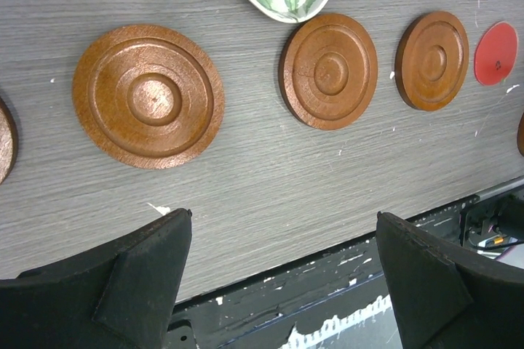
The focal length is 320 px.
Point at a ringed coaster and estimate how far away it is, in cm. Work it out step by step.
Position in the image: (148, 90)
Edges: (148, 25), (148, 168)
Apparent size = 168 - 25 = 143 px
Physical size ~ 10.8 cm
Distance from the camera = focal length * physical size / apparent size = 320 * 10.8 / 143 = 24.2 cm
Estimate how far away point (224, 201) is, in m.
0.30
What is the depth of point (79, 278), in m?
0.07
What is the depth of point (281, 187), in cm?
32.7
